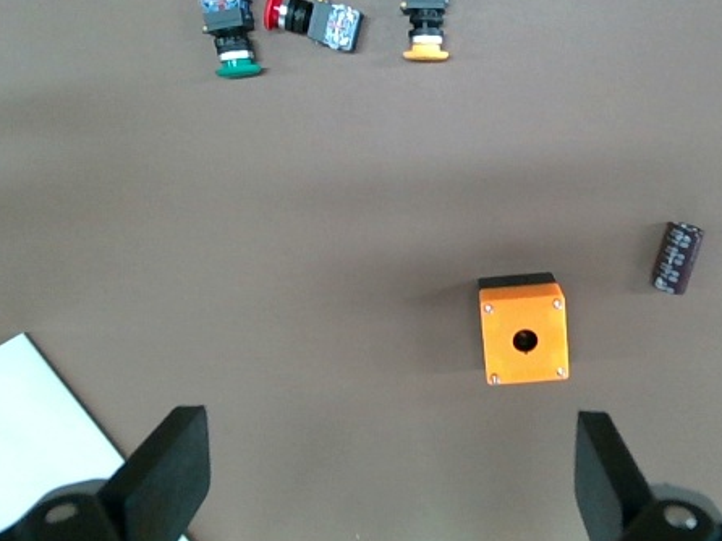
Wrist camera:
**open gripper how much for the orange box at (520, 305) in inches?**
2.8 inches.

